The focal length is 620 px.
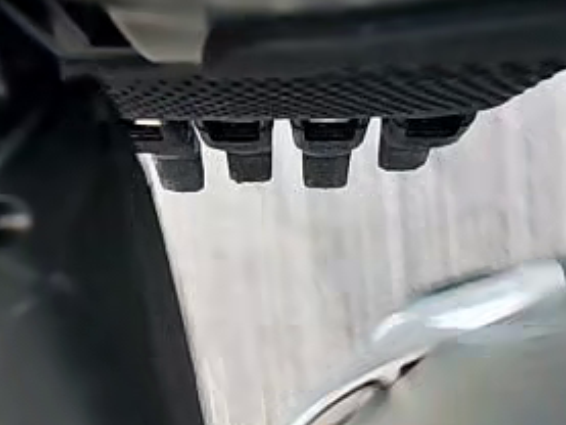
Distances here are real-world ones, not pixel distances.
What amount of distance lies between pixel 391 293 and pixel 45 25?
634 millimetres

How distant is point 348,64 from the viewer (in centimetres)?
6.5

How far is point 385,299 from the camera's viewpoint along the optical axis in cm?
67.0

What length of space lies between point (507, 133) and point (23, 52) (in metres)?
0.624

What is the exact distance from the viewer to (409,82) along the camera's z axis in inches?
3.16

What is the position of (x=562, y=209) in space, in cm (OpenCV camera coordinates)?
(27.0, -0.1, 61.7)

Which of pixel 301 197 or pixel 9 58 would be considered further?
pixel 301 197

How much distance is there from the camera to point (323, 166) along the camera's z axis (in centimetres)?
15.4

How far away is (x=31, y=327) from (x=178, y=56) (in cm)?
3.1

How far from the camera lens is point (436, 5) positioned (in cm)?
5.5

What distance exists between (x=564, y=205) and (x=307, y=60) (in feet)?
2.014

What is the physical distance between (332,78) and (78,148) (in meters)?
0.032

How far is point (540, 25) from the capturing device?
58 mm

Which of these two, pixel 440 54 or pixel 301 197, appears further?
pixel 301 197

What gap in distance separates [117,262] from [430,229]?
0.617 m

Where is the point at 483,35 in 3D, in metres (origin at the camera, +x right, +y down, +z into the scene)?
(0.018, -0.015, 0.059)

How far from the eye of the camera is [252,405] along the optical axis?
721 millimetres

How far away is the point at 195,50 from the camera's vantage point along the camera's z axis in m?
0.065

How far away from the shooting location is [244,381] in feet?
2.374

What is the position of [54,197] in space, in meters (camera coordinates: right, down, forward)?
(-0.020, -0.001, 0.054)
